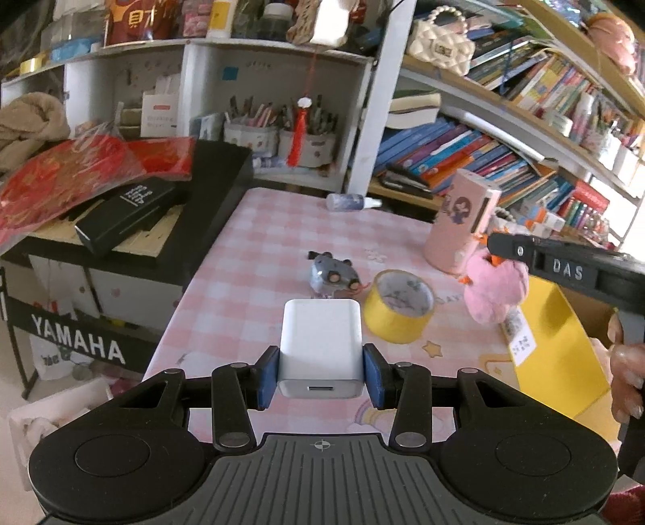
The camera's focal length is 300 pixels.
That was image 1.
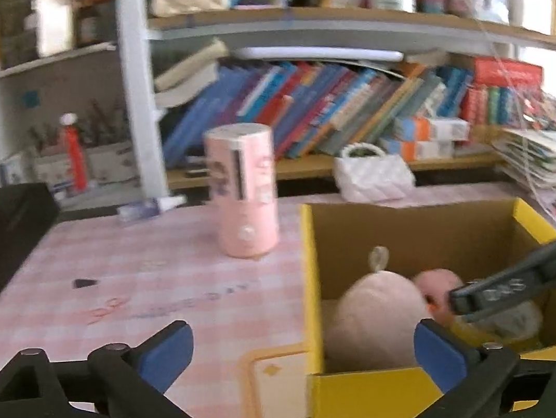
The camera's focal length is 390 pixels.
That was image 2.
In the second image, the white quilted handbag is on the right.
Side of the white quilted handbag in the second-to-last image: right.
